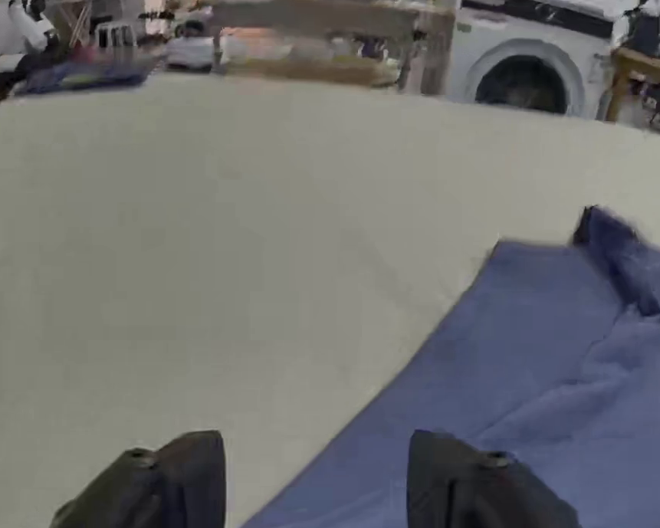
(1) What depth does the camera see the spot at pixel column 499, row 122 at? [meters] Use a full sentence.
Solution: From where the picture was taken, the spot at pixel column 499, row 122 is about 0.815 meters away.
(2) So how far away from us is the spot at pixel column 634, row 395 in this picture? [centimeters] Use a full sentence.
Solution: The depth of the spot at pixel column 634, row 395 is 27.9 centimeters.
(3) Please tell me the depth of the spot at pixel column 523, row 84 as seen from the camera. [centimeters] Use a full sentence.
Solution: The spot at pixel column 523, row 84 lies at roughly 136.5 centimeters from the camera.
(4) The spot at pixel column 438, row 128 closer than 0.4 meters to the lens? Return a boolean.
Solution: false
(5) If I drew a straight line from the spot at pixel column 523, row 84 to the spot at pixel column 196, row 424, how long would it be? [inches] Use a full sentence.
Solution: The distance from the spot at pixel column 523, row 84 to the spot at pixel column 196, row 424 is 60.6 inches.
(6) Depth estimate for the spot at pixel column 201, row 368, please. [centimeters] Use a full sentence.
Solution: Seen from the camera, the spot at pixel column 201, row 368 lies at a depth of 27.6 centimeters.
